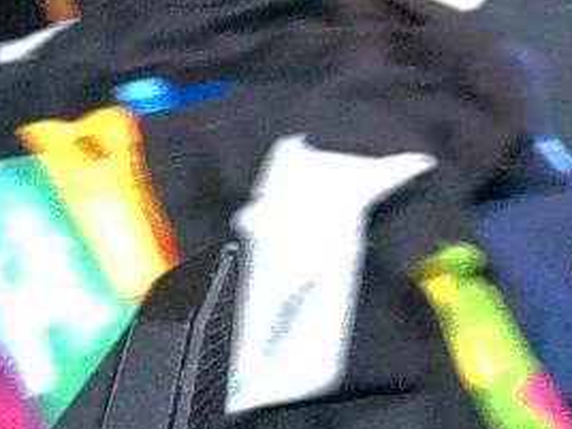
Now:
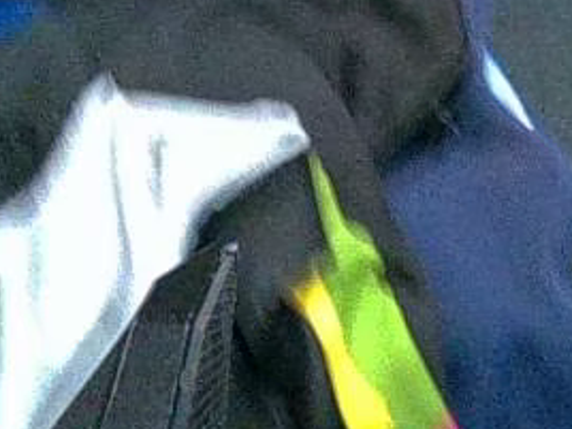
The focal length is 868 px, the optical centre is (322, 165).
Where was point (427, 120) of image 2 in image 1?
[499, 171]
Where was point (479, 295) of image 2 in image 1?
[544, 288]
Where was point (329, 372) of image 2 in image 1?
[447, 320]
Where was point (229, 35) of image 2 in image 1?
[358, 107]
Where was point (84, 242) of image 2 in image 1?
[294, 219]
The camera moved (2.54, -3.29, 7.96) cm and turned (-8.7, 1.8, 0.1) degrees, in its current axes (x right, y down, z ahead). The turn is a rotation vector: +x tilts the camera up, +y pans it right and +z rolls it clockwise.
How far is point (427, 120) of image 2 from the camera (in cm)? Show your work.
Match in image 1: (499, 171)
Lens distortion: small
With the camera's turn undone = (499, 171) rotated by (8.7, -1.8, -0.1) degrees = (472, 38)
Parallax in y = 38 - 120 = -82 px
Pixels from centre = 38 - 165 = -127 px
Depth = (focal length * move down - pixels from centre * move ahead) / parallax = (868 * (-3.29) - (-127) * 7.96) / (-82) = (-2855.72 - (-1010.92)) / (-82) = -1844.8 / (-82) = 22.5 cm
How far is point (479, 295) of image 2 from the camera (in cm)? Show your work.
Match in image 1: (544, 288)
Lens distortion: small
With the camera's turn undone = (544, 288) rotated by (8.7, -1.8, -0.1) degrees = (513, 155)
Parallax in y = 155 - 295 = -140 px
Pixels from centre = 155 - 165 = -10 px
Depth = (focal length * move down - pixels from centre * move ahead) / parallax = (868 * (-3.29) - (-10) * 7.96) / (-140) = (-2855.72 - (-79.6)) / (-140) = -2776.12 / (-140) = 19.8 cm
